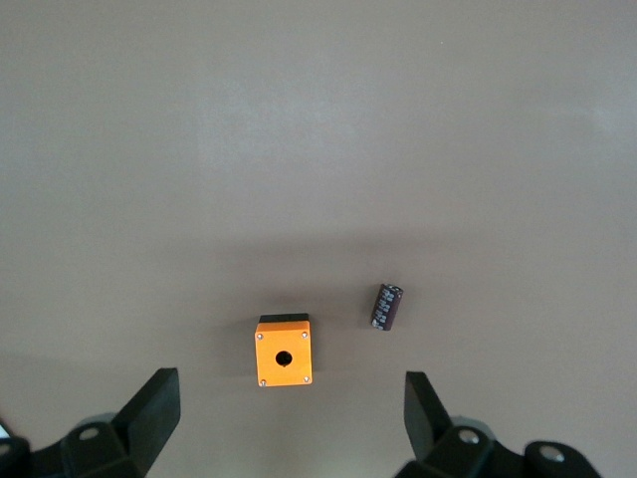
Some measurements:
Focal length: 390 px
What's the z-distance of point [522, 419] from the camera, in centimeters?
I'd say 61.0 centimeters.
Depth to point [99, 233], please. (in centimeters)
Close to 53.0 centimeters.
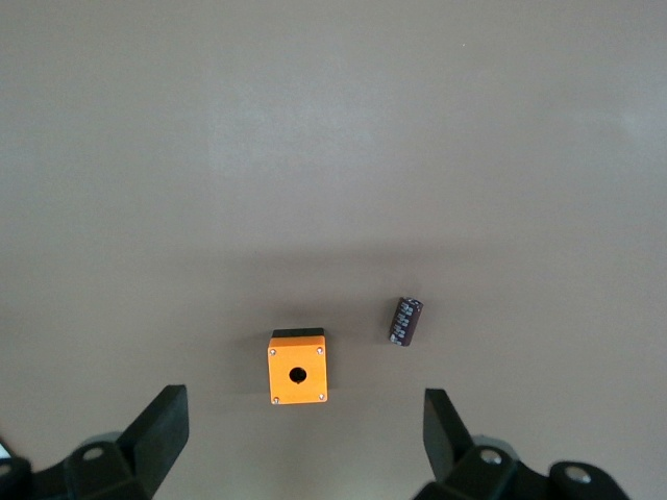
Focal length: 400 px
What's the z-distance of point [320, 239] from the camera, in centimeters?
I'd say 54.2 centimeters.
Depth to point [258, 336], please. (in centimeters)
Close to 56.2 centimeters.
